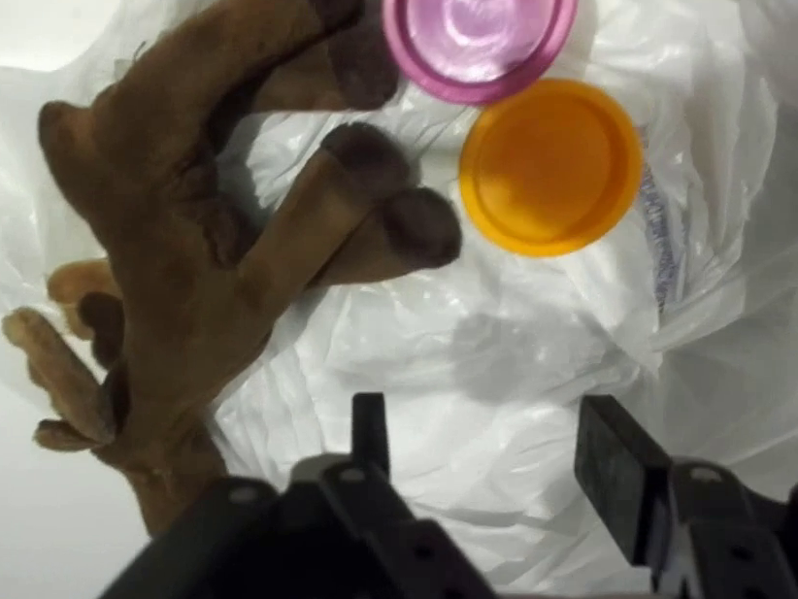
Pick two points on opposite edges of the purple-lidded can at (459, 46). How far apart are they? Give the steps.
True span ≈ 4.6 cm
Endpoints: (390, 46), (561, 46)
Span in the image = 561 − 390 = 171 px
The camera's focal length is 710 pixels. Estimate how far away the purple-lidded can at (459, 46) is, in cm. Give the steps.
Depth = focal length × true span / span in the image = 710 × 4.6 / 171 = 19.1 cm
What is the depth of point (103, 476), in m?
0.373
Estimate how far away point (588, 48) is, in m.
0.230
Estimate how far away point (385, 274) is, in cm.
26.4
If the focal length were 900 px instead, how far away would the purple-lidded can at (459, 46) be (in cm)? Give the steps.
Depth = focal length × true span / span in the image = 900 × 4.6 / 171 = 24.2 cm
